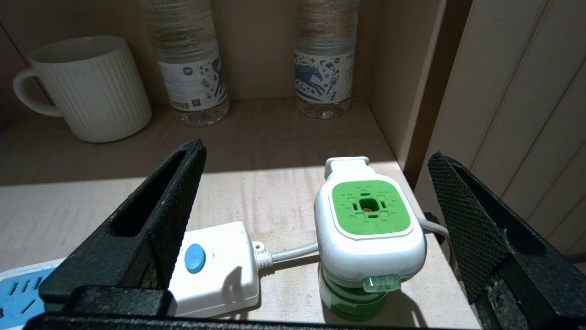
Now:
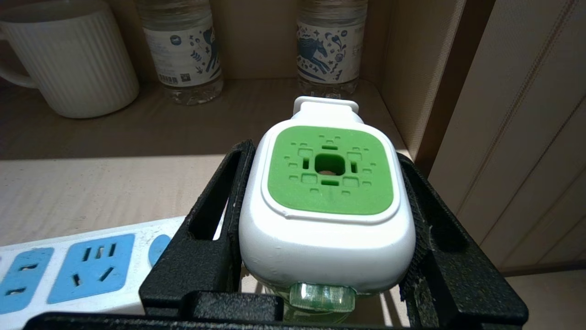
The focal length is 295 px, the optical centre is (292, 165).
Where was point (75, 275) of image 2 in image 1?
hidden
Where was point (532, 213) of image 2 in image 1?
[521, 211]
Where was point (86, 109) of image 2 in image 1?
[106, 134]
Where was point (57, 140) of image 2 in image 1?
[83, 163]
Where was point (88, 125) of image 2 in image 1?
[108, 148]
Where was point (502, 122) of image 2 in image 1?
[486, 128]
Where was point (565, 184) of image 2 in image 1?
[550, 183]
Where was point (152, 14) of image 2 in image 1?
[167, 50]
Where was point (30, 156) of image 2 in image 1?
[61, 179]
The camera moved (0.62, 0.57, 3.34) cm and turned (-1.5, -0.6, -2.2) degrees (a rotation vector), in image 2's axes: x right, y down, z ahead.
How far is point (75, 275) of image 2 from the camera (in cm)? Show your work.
Match in image 1: hidden, so can't triangulate
Depth by eye ≈ 14.4 cm
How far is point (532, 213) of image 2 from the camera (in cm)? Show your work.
Match in image 1: (521, 211)
Lens distortion: small
Without the rotation = (521, 211) rotated by (1.5, 0.6, 2.2) degrees = (523, 212)
Shift in x = 523 - 532 = -9 px, too small to triangulate
Depth by eye ≈ 70.2 cm
